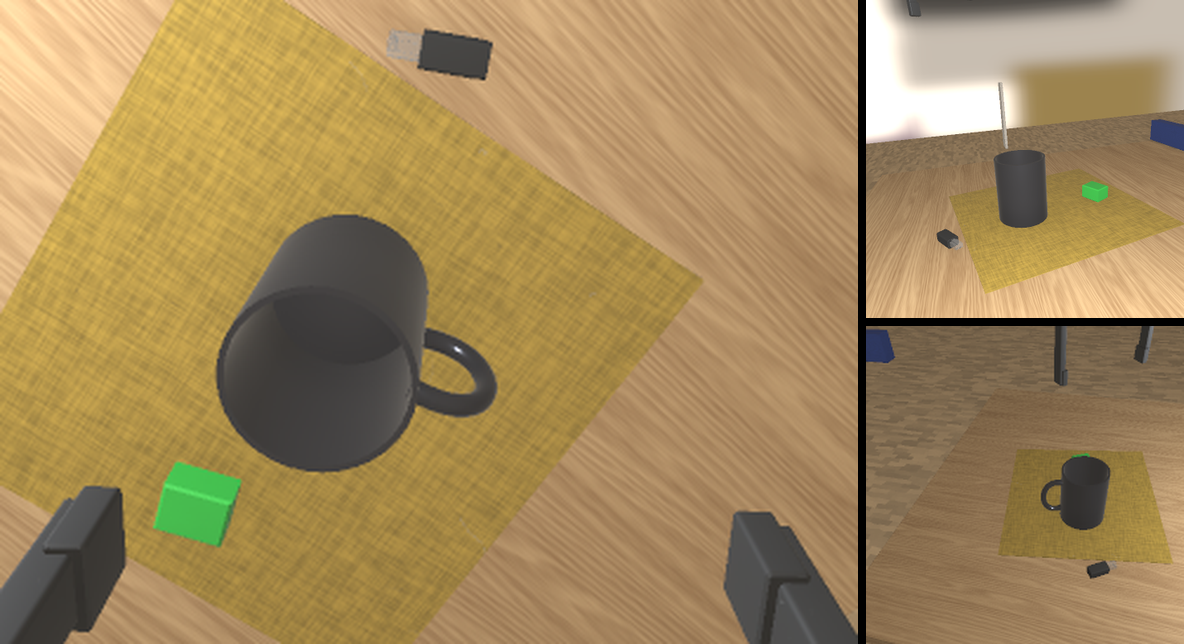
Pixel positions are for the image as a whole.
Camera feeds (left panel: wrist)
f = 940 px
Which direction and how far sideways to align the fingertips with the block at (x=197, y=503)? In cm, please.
left by 12.3
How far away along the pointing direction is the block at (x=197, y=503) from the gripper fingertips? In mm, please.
294
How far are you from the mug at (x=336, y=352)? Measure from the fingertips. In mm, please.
331
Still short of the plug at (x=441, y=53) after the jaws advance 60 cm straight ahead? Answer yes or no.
no
